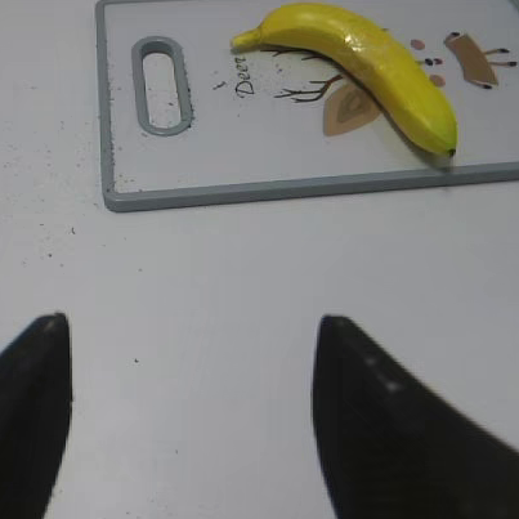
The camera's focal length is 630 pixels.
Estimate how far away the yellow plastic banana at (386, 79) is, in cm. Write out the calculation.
Physical size ~ 16.2 cm
Edges: (266, 16), (453, 114)
Size in pixels = sqrt((453 - 266)**2 + (114 - 16)**2) = 211 px
Depth = focal length * physical size / size in pixels = 630 * 16.2 / 211 = 48.4 cm
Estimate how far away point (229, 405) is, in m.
0.34
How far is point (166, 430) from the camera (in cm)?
33.3
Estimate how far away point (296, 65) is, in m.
0.50
